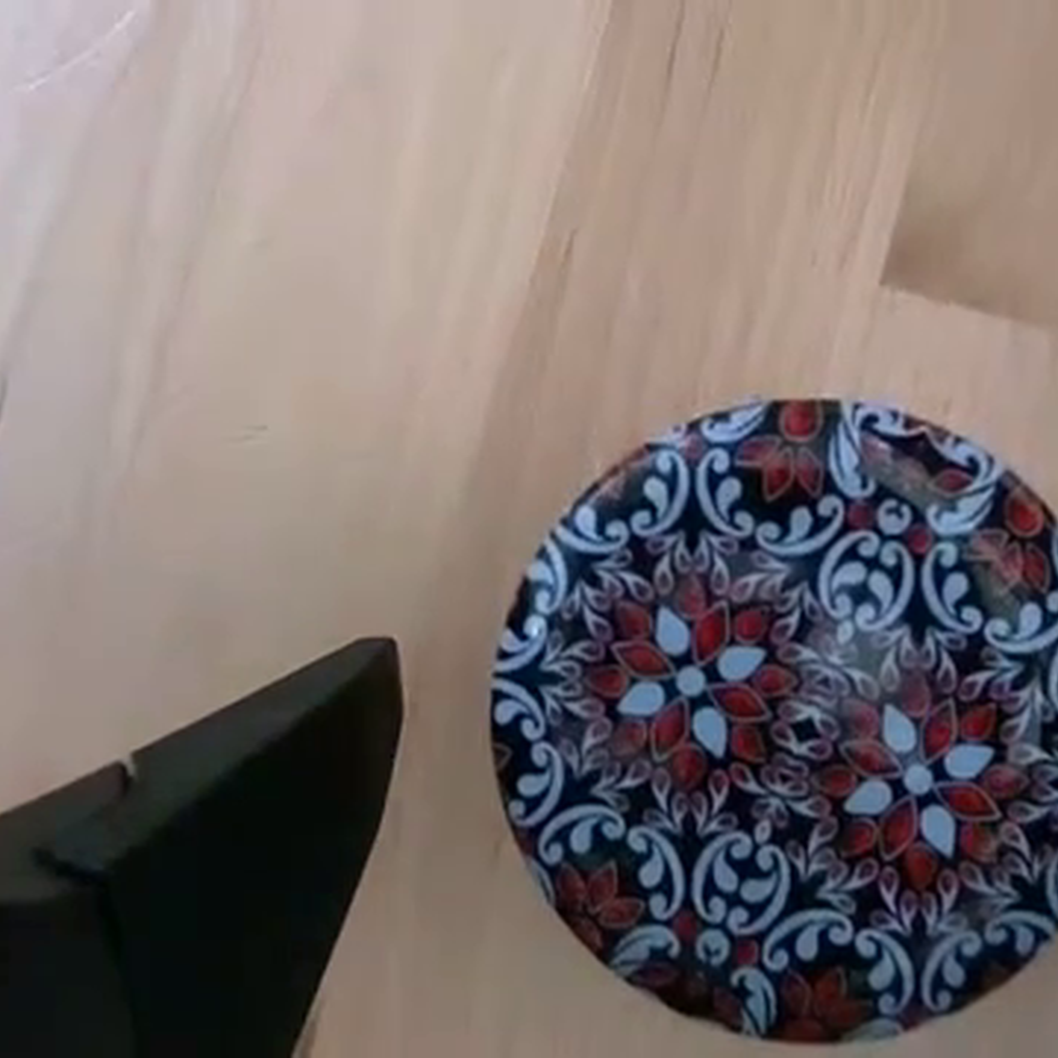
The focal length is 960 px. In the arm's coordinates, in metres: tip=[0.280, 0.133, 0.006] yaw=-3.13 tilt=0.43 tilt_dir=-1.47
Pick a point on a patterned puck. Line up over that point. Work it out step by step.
Patterned puck: at (815, 677)
Going straight down, the gripper lands at: (757, 687)
Offset right in the picture ~ 0.005 m
Offset up in the picture ~ 0.003 m
Picture right, in the arm's axes = (cos(yaw), sin(yaw)) = (cos(-3.13), sin(-3.13)) = (-1.000, -0.012)
Picture up, in the arm's axes = (-sin(yaw), cos(yaw)) = (0.012, -1.000)
Move = offset right * picture right + offset up * picture up = 0.005 * (-1.000, -0.012) + 0.003 * (0.012, -1.000) = (-0.005, -0.003) m
Target = tip + move = (0.280, 0.133) + (-0.005, -0.003) = (0.275, 0.130) m
Length of the move = sqrt((-0.005)**2 + (-0.003)**2) = 0.006 m
Lined up before moving (within 0.02 m)? 0.006 < 0.02, so yes
